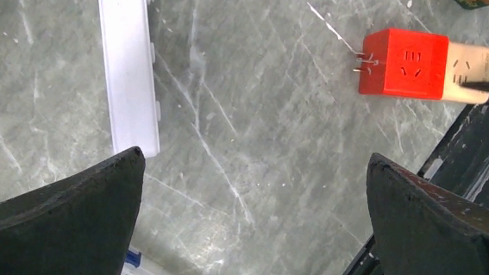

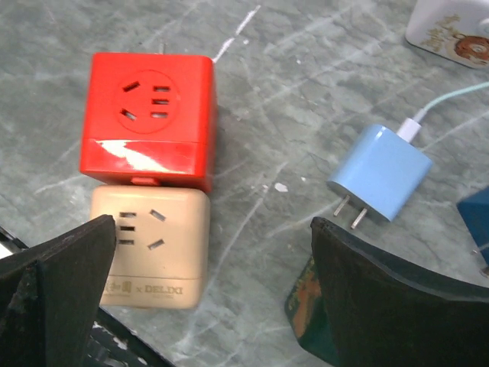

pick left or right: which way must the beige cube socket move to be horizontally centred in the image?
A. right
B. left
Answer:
A
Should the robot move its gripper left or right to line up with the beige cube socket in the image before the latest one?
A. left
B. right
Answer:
B
